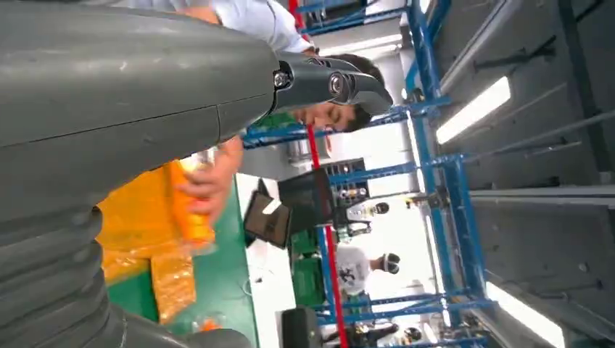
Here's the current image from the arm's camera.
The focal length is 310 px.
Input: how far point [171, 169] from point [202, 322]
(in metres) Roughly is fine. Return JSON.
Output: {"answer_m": 0.33}
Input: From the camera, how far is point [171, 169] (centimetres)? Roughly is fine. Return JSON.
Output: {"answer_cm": 64}
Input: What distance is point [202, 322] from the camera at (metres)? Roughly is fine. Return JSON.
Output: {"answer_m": 0.66}
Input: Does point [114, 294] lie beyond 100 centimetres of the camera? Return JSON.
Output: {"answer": false}
